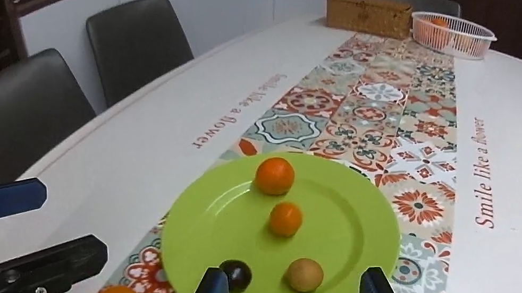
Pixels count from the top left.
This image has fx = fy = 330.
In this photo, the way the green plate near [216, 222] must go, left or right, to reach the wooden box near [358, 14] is right.
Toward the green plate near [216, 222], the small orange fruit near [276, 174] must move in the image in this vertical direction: down.
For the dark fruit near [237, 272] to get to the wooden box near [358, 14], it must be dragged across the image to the right.
